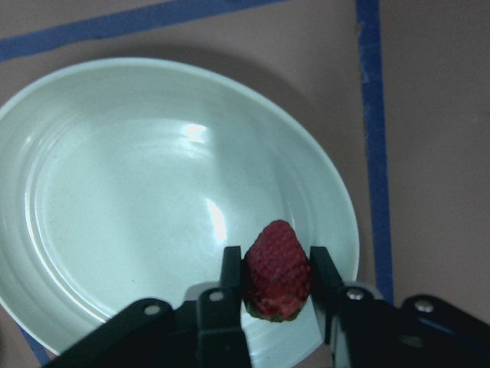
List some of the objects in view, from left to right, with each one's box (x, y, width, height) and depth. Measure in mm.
1. white plate: [0, 58, 359, 309], 188 mm
2. blue tape: [0, 0, 286, 62], 157 mm
3. blue tape: [18, 325, 33, 41], 252 mm
4. blue tape: [356, 0, 38, 304], 152 mm

